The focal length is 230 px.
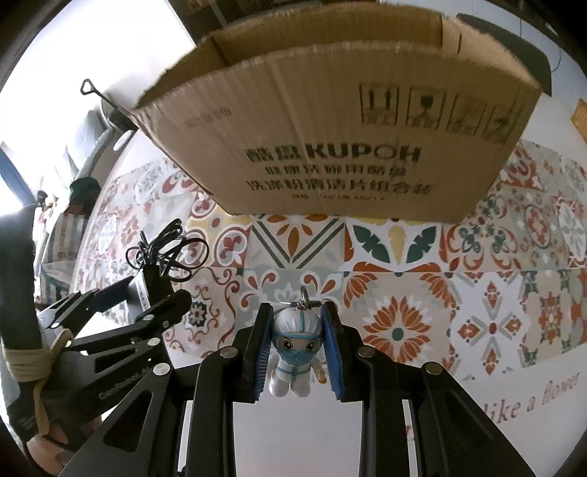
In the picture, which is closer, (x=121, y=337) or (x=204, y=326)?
(x=121, y=337)

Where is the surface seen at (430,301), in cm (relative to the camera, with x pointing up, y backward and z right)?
(-3.9, -15.6, 10.7)

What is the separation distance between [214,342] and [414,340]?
0.174 meters

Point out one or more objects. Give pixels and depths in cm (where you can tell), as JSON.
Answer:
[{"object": "metal keyring", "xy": [304, 297]}, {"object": "cardboard box", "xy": [330, 139], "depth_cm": 11.0}, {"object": "patterned tile mat", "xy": [403, 286], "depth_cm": 16.7}, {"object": "small figurine", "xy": [295, 352], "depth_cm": 10.1}]

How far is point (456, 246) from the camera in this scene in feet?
0.536

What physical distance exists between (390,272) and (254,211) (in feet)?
0.451

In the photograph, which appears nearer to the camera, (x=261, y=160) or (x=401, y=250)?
(x=261, y=160)

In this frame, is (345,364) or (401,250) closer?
(345,364)

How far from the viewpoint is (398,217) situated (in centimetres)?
18.1

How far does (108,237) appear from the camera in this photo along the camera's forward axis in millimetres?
306

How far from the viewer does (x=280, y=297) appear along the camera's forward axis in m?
0.190

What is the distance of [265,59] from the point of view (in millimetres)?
66

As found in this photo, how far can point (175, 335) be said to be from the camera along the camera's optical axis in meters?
0.203

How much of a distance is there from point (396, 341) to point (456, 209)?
0.115m

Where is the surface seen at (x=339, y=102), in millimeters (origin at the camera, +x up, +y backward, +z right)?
(68, -85, 19)

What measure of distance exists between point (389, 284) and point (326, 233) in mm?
71

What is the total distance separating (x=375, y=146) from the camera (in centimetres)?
10.7

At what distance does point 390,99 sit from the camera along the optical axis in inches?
2.99
